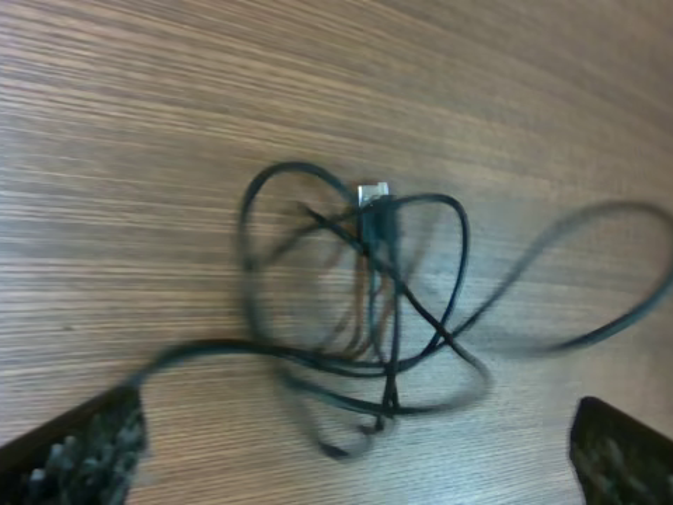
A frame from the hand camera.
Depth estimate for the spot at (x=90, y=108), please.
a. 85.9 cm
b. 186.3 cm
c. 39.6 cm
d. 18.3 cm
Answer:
d
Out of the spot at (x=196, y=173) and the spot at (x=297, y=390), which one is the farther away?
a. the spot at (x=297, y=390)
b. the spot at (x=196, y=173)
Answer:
a
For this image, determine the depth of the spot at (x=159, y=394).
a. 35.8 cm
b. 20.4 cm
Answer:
b
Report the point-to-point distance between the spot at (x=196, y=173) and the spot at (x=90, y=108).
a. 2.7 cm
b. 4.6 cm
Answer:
b
